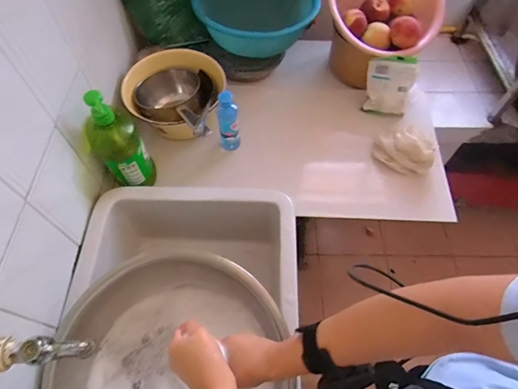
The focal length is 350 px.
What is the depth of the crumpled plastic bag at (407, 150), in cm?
80.8
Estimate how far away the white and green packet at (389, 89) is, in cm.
85.1
